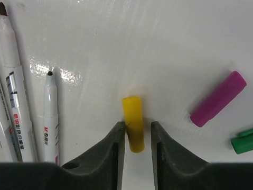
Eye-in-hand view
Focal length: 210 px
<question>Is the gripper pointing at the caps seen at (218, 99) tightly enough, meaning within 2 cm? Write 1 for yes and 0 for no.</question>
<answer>0</answer>
